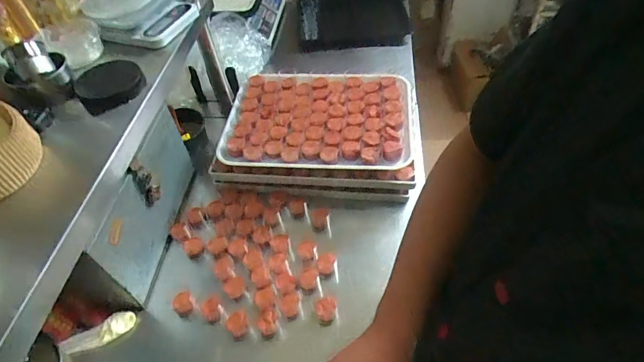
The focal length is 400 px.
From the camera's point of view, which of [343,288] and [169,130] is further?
[169,130]

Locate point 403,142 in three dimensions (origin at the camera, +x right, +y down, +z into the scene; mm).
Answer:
(169, -80, 818)

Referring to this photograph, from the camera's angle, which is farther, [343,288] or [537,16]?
[537,16]

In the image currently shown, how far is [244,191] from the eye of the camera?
36.06 inches

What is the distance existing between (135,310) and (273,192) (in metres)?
0.36

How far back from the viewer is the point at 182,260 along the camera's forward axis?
2.773 ft

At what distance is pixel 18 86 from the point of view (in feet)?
2.08

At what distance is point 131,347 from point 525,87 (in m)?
0.76

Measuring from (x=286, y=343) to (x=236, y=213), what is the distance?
0.30m

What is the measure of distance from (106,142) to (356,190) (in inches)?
19.01

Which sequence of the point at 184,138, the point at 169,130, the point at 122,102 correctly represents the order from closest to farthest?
1. the point at 122,102
2. the point at 169,130
3. the point at 184,138

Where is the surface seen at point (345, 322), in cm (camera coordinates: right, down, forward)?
(4.2, 25.5, 71.9)

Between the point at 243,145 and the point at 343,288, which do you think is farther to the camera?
the point at 243,145

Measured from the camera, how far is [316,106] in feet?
2.98

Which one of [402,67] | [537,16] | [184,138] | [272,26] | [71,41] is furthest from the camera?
[537,16]

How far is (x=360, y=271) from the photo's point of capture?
0.79 m

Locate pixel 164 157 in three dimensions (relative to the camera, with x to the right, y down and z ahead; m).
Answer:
(-0.338, -0.050, 0.856)

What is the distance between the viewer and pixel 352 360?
420 millimetres

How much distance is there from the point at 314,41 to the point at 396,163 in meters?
0.83

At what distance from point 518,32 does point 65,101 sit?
2039mm

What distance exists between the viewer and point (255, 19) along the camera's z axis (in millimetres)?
1275

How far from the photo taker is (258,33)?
4.059 feet

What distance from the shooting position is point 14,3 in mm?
707
